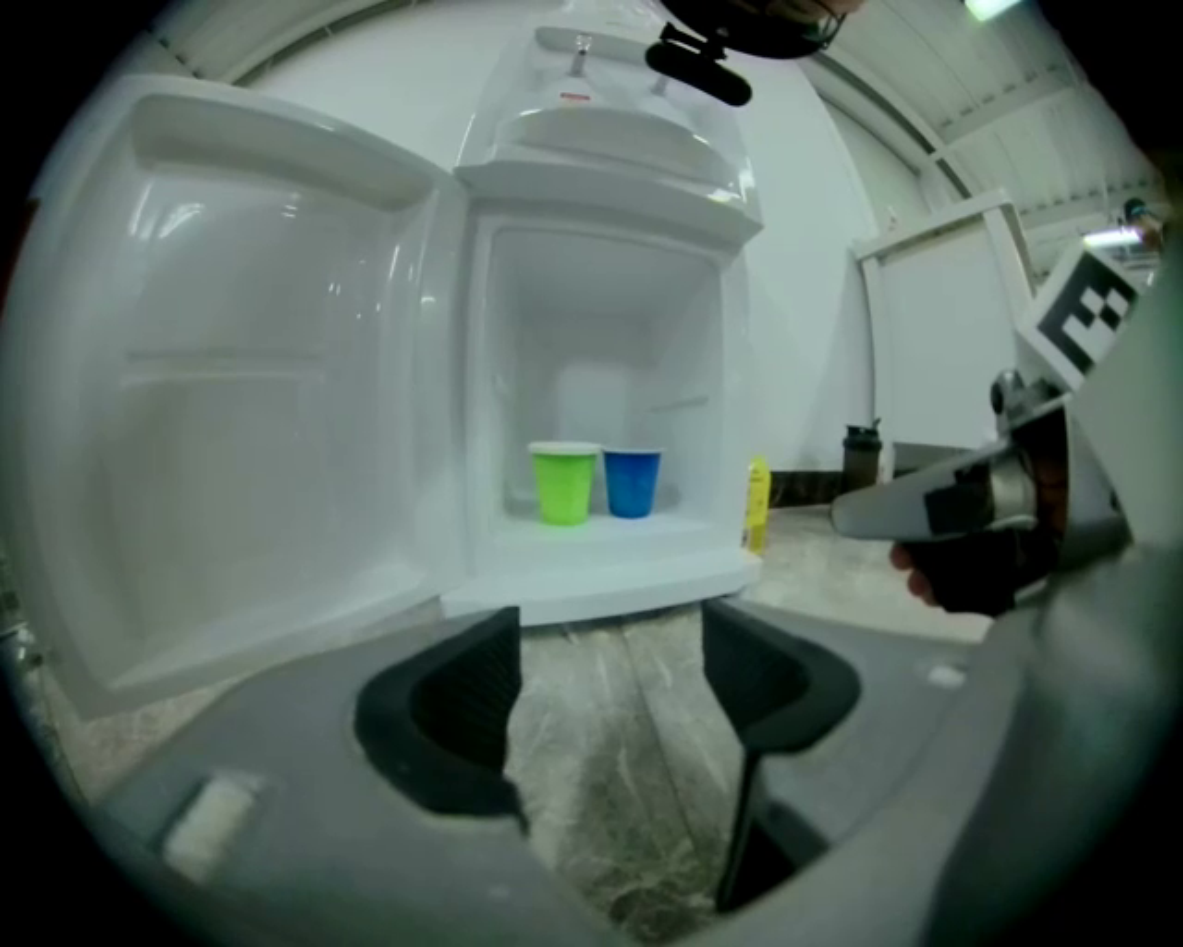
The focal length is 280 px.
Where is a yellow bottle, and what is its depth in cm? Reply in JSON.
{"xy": [758, 505], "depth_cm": 31.2}
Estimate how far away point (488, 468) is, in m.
0.215
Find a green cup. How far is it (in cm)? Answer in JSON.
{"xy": [564, 483], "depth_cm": 25.2}
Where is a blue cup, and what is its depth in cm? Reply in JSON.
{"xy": [633, 481], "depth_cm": 27.8}
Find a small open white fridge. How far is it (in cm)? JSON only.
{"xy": [610, 555], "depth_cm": 24.0}
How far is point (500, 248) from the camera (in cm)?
20.4
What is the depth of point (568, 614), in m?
0.195
